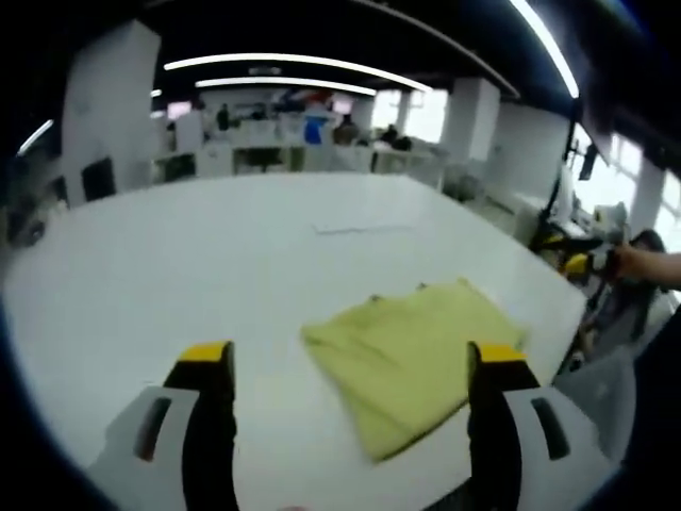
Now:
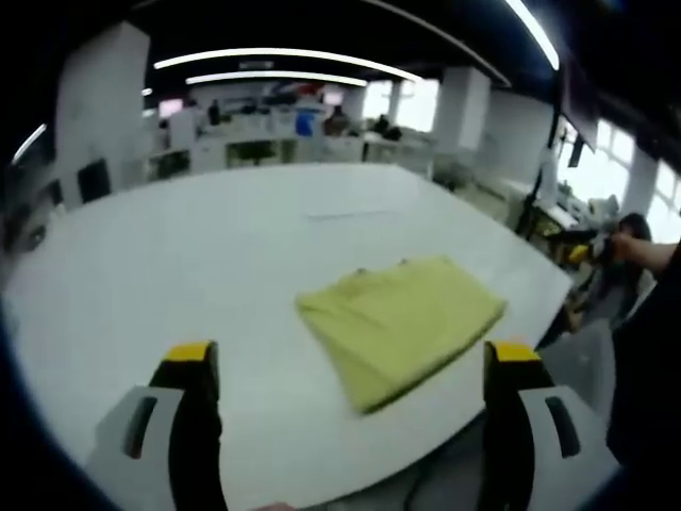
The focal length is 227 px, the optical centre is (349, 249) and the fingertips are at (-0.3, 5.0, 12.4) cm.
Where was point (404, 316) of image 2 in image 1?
[423, 351]
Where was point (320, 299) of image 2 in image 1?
[330, 331]
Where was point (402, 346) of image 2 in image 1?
[420, 385]
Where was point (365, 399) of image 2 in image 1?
[378, 445]
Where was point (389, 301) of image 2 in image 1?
[407, 334]
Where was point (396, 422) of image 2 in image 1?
[411, 468]
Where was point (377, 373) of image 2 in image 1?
[391, 417]
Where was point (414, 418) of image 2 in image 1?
[431, 463]
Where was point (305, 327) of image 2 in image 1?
[312, 362]
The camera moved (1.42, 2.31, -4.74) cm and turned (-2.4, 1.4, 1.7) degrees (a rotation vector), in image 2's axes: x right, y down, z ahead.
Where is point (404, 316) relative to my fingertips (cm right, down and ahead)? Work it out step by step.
In image 1: (423, 351)
Lens distortion: too large to triangulate
Estimated depth: about 35.5 cm
Right of the camera: about 9.1 cm
Down from the camera: about 11.1 cm
From the fingertips = (right, down, depth) - fingertips = (9.1, 11.1, 35.5) - (-0.3, 5.0, 12.4) = (9.4, 6.1, 23.1) cm
Between the fingers? no
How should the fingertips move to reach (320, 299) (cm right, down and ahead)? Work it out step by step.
In image 1: (330, 331)
Lens distortion: too large to triangulate
Estimated depth: about 36.2 cm
Right of the camera: about -4.6 cm
Down from the camera: about 8.2 cm
From the fingertips = (right, down, depth) - fingertips = (-4.6, 8.2, 36.2) - (-0.3, 5.0, 12.4) = (-4.3, 3.2, 23.8) cm
Between the fingers? no
